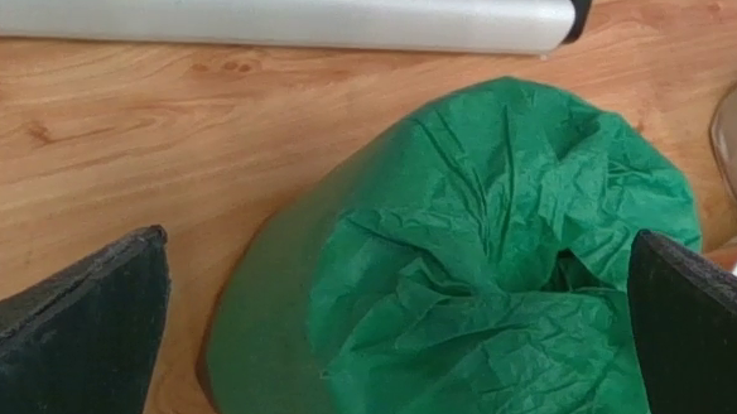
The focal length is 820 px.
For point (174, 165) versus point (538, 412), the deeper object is point (174, 165).
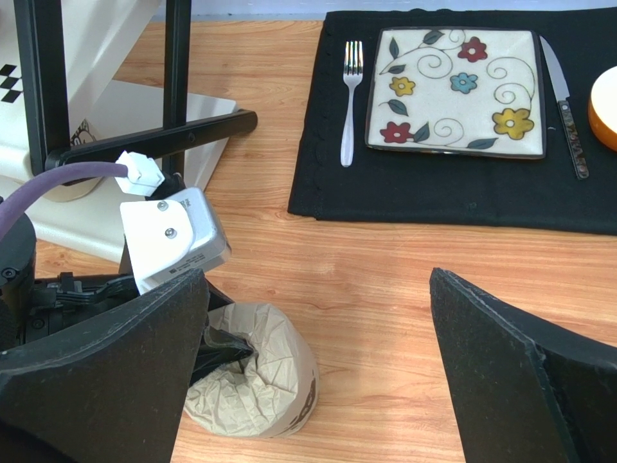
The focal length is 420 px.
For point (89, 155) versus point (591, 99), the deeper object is point (591, 99).
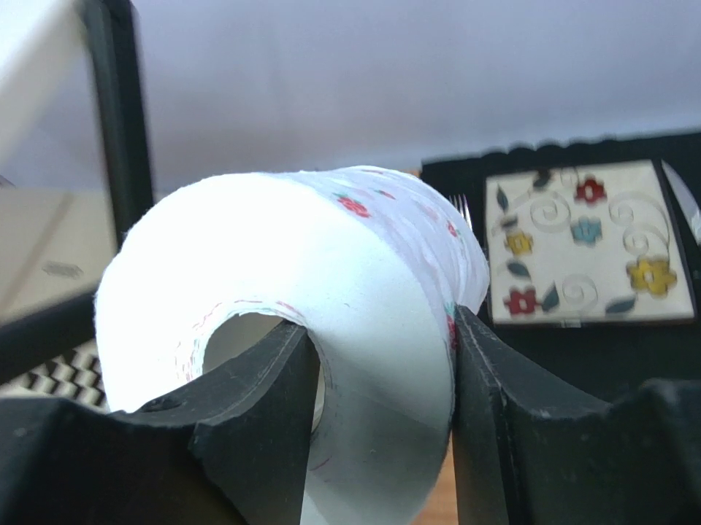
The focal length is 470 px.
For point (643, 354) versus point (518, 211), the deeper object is point (518, 211).
